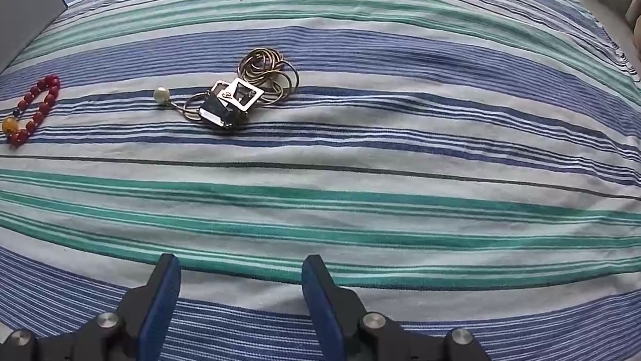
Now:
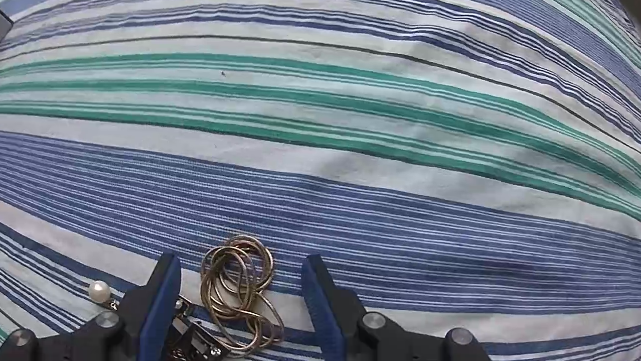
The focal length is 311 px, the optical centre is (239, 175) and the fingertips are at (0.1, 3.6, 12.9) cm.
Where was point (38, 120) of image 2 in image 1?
[107, 40]
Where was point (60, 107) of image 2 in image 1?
[126, 30]
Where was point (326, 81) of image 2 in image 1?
out of view
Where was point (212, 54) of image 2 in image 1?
out of view
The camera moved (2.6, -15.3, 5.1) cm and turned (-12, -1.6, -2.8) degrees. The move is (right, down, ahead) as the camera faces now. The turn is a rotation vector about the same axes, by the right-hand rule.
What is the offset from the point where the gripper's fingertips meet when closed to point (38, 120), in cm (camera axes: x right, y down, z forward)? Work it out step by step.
In image 1: (107, 40)
Lens distortion: too large to triangulate
Depth ≈ 18.4 cm
Right of the camera ≈ -14.2 cm
Down from the camera ≈ -3.9 cm
Offset = (right, down, depth) - fingertips = (-14.2, -3.9, 18.4) - (0.1, 3.6, 12.9) = (-14.3, -7.5, 5.5) cm
Would the fingertips close on that exact spot? no
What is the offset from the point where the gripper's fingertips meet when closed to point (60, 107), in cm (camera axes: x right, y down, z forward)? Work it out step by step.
In image 1: (126, 30)
Lens distortion: too large to triangulate
Depth ≈ 18.1 cm
Right of the camera ≈ -12.1 cm
Down from the camera ≈ -4.6 cm
Offset = (right, down, depth) - fingertips = (-12.1, -4.6, 18.1) - (0.1, 3.6, 12.9) = (-12.2, -8.2, 5.2) cm
Would the fingertips close on that exact spot? no
